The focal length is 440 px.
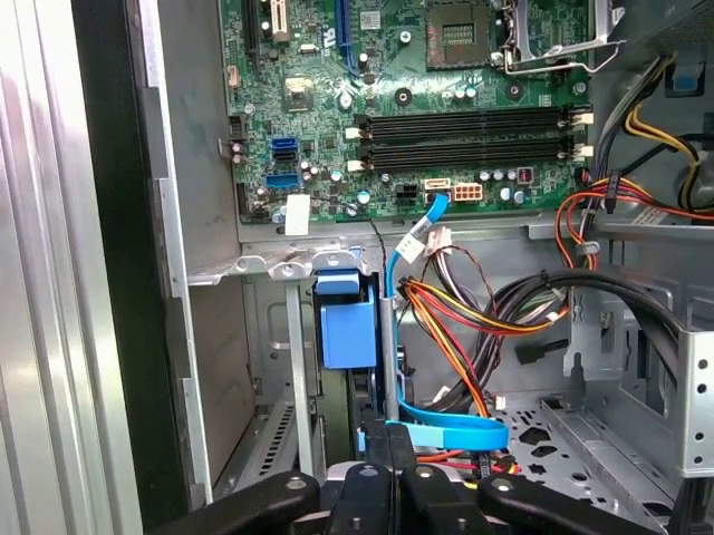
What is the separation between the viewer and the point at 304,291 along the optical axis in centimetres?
18.3

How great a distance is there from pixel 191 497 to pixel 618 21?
344 millimetres

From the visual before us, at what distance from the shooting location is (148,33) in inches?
6.06

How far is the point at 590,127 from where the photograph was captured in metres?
0.30

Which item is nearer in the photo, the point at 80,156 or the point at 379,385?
the point at 379,385

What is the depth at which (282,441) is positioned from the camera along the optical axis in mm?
270

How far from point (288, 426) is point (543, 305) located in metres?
0.19

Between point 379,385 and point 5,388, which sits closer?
point 379,385

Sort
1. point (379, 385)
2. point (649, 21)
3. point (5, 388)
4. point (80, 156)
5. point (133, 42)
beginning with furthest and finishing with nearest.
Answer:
1. point (5, 388)
2. point (80, 156)
3. point (649, 21)
4. point (379, 385)
5. point (133, 42)

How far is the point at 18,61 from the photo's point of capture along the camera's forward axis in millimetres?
318

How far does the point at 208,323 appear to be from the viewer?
253mm

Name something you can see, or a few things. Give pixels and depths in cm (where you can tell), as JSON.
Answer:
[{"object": "disk", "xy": [344, 328], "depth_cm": 17.7}, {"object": "cables", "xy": [446, 428]}]

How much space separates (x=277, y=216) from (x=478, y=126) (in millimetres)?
150

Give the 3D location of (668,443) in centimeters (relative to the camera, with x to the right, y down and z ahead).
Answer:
(17.1, 9.3, 23.9)

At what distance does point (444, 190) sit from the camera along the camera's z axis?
30.5cm

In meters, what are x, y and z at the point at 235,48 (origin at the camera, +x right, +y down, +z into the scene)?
(-0.082, -0.153, 0.297)

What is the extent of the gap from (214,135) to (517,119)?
20.0 centimetres

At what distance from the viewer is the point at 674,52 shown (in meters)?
0.28
